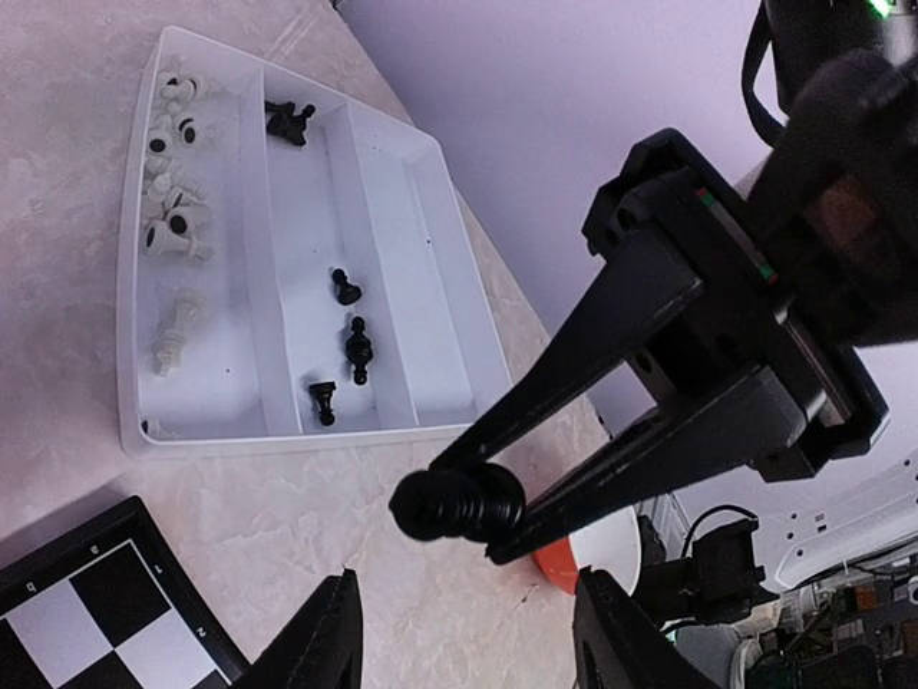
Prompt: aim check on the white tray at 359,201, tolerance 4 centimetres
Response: no

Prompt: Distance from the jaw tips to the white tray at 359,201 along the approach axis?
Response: 29.5 centimetres

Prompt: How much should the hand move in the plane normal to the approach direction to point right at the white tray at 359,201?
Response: left by 7.2 centimetres / up by 2.6 centimetres

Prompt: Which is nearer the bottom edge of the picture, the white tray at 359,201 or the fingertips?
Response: the fingertips

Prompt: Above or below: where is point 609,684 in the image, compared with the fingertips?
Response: below

